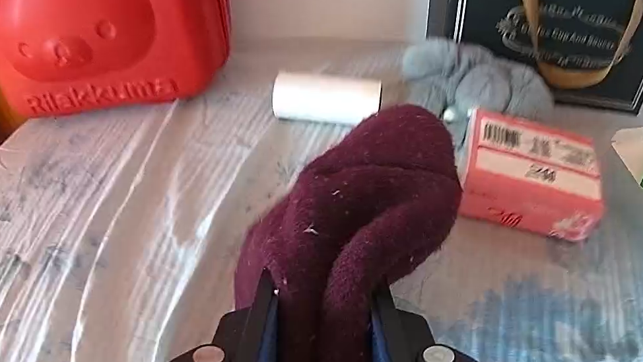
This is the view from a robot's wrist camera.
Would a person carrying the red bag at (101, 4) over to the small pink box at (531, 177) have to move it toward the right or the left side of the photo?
Right
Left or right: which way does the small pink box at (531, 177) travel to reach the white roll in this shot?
Left
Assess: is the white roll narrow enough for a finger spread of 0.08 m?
Yep
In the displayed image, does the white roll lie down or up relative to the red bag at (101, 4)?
Down
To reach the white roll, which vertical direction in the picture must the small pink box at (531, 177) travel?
Up
